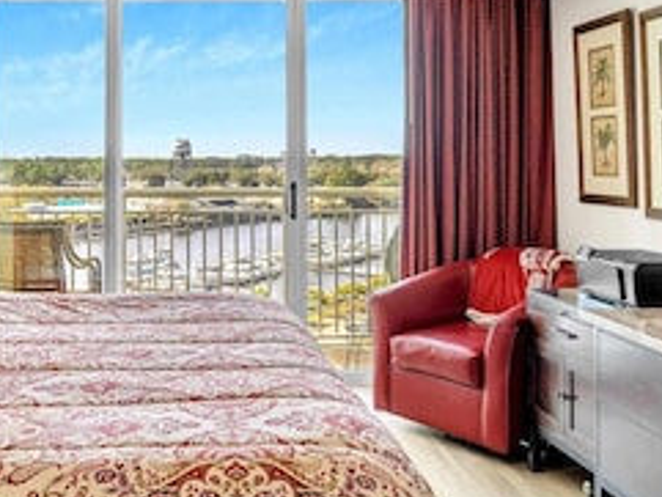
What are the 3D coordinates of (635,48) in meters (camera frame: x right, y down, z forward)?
(1.38, -0.94, 4.25)

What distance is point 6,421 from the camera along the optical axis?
5.94 feet

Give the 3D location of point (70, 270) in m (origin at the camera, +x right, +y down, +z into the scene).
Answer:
(-1.54, 0.13, 5.06)

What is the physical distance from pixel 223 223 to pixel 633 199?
7.48 feet

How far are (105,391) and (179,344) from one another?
1.61ft

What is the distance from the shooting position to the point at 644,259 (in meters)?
3.62

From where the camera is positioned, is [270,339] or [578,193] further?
[578,193]

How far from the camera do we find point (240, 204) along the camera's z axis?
526cm

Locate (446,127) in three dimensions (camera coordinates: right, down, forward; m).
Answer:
(0.62, -0.68, 4.97)

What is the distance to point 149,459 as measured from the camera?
1.66m

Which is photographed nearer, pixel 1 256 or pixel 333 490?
pixel 333 490

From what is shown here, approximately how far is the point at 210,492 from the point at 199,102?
369 centimetres

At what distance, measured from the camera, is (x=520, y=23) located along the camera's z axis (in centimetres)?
501

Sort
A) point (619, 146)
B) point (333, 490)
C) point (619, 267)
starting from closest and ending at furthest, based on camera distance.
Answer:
1. point (333, 490)
2. point (619, 267)
3. point (619, 146)

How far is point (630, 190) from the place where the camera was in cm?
437

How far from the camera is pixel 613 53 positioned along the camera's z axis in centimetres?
442

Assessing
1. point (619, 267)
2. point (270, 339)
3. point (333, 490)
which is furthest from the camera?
point (619, 267)

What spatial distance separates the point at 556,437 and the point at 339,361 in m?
2.13

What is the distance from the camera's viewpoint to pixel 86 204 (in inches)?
195

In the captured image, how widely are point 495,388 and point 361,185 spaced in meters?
1.66

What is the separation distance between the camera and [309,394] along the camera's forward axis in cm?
211

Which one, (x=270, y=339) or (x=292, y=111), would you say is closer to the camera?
(x=270, y=339)

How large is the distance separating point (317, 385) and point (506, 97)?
10.6 feet
